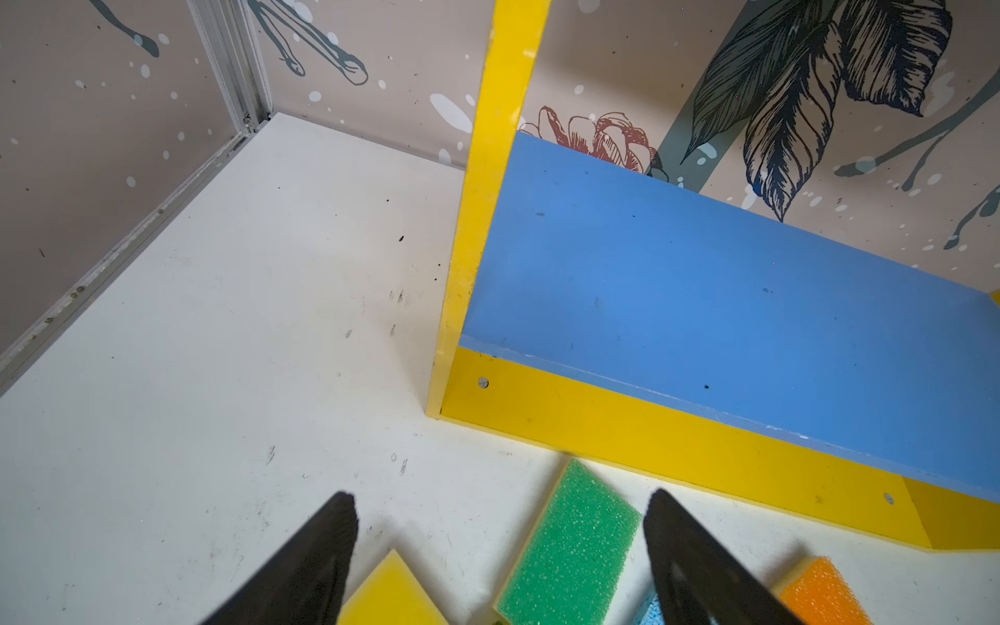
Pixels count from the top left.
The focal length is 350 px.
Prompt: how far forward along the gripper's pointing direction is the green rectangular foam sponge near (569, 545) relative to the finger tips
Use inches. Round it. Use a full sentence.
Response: Projected onto the approach axis, the distance from the fingertips to the green rectangular foam sponge near (569, 545) comes to 4 in.

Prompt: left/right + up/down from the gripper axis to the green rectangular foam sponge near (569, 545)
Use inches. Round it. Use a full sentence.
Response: To face the green rectangular foam sponge near (569, 545) head-on, the hand should translate 2 in to the right and 7 in down.

